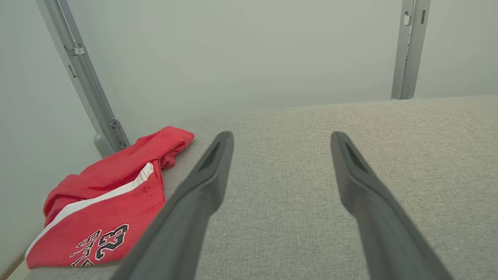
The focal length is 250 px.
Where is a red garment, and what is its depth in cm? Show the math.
Pixel: (102, 207)
Edges: (58, 265), (154, 133)
Size in the image = sqrt((154 - 58)^2 + (265 - 133)^2) = 163 px
Actual size ≈ 19.8 cm
Distance from the camera = focal length * actual size / size in the image = 250 * 19.8 / 163 = 30.4 cm
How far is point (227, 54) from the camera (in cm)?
75.9
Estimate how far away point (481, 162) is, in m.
0.289
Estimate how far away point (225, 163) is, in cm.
8.9
